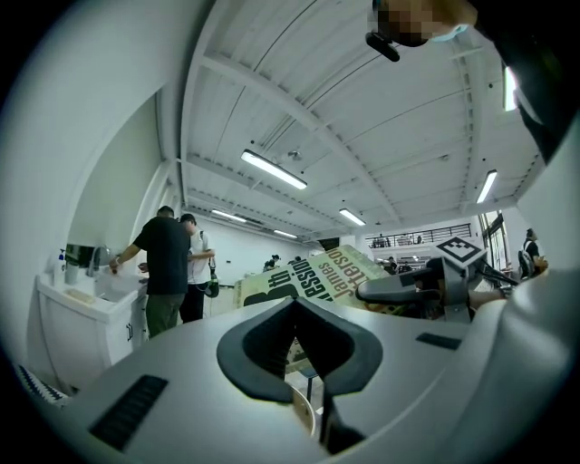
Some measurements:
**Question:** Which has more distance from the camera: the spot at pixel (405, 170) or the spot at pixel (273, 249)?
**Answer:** spot at pixel (273, 249)

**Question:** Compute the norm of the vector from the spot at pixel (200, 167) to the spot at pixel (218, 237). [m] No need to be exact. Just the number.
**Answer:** 3.0

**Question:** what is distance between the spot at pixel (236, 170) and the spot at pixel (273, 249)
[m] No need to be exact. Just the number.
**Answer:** 3.5

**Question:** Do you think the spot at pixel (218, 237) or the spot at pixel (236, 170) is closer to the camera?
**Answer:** spot at pixel (236, 170)

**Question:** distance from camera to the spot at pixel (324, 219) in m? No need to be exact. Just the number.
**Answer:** 4.3

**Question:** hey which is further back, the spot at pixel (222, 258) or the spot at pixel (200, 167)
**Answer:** spot at pixel (222, 258)

